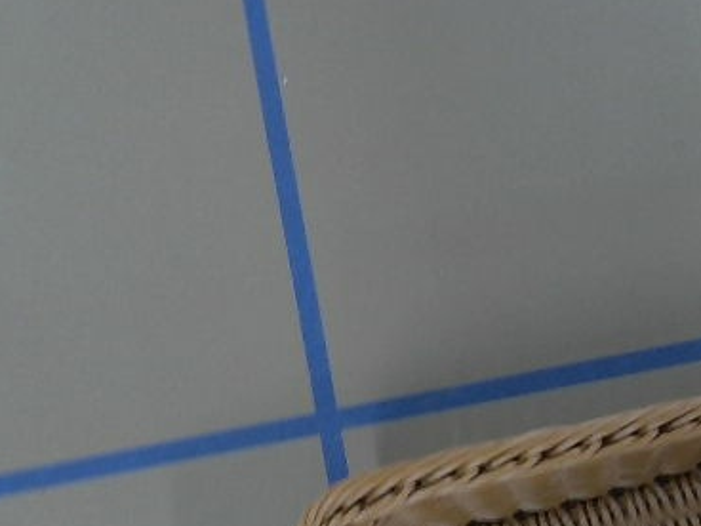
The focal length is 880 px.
(1) dist the point at (536, 303) to the point at (616, 391) (centimetres)? Number only.
Solution: 5.4
(2) is the point at (126, 302) further away than 80cm from cam
(Y/N)
Solution: N
(3) Depth reading at the point at (240, 368) (centimetres)? Number only.
Solution: 40.6
(4) Please tell me the depth of the point at (616, 391) as seen from the camera. In centimetres, please. Number only.
Solution: 39.5
(5) Find the distance between the point at (105, 212) and the camera. In centimetres, please. Number only.
Solution: 42.1
